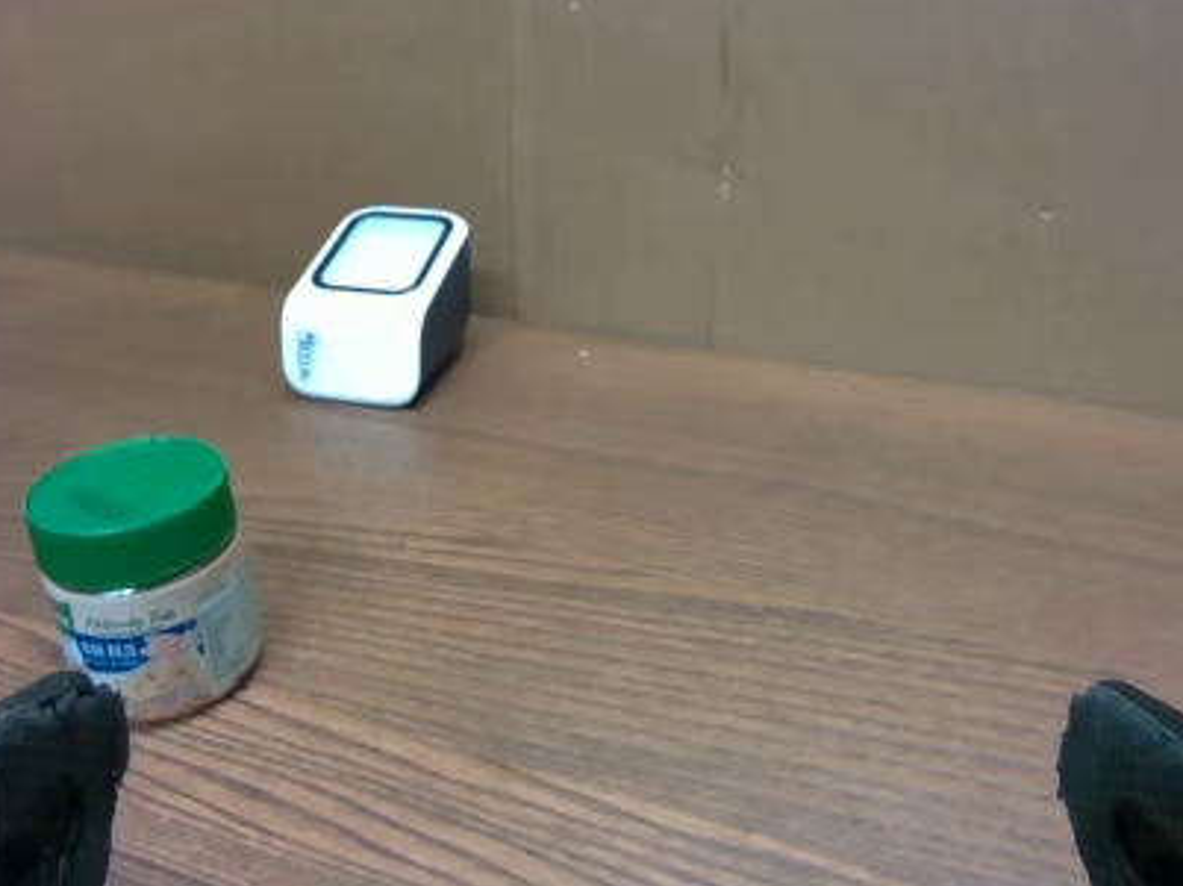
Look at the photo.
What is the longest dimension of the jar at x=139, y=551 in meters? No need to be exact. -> 0.10 m.
